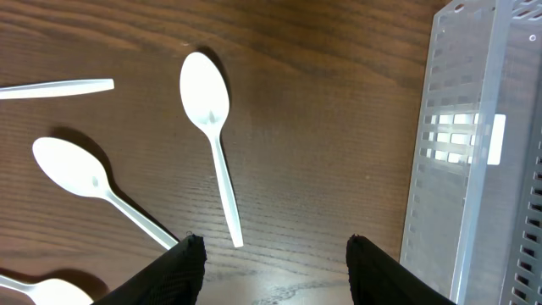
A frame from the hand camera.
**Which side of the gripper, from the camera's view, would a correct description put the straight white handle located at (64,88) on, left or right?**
left

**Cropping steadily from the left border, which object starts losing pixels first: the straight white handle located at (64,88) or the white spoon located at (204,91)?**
the straight white handle

